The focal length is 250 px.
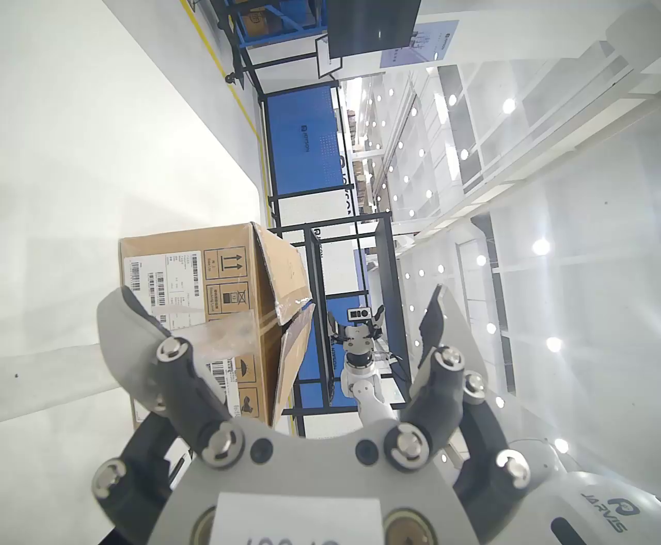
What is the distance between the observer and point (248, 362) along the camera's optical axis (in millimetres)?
252

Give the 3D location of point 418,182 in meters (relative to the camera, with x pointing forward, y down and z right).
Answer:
(5.409, -2.094, 2.270)

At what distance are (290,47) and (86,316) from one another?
3624 mm

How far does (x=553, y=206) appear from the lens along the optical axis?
312.7cm

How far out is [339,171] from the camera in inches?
131.09

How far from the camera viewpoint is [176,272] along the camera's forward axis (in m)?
0.27

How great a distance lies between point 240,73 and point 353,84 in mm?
2297

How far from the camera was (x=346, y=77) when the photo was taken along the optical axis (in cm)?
319.8

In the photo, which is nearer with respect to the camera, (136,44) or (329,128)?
(136,44)

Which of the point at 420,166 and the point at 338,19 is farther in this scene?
the point at 420,166

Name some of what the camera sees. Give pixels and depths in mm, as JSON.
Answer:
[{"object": "box", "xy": [217, 288], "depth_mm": 263}]

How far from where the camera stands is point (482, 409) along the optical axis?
2.96 inches

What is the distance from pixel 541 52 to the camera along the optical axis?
2.76m

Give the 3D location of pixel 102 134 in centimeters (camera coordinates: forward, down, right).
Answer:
(26.1, -16.2, -24.1)

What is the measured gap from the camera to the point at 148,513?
62 mm

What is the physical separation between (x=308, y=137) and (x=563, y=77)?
324.4 centimetres

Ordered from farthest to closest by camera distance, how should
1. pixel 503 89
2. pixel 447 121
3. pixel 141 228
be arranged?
pixel 447 121 → pixel 503 89 → pixel 141 228

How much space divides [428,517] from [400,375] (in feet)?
3.82
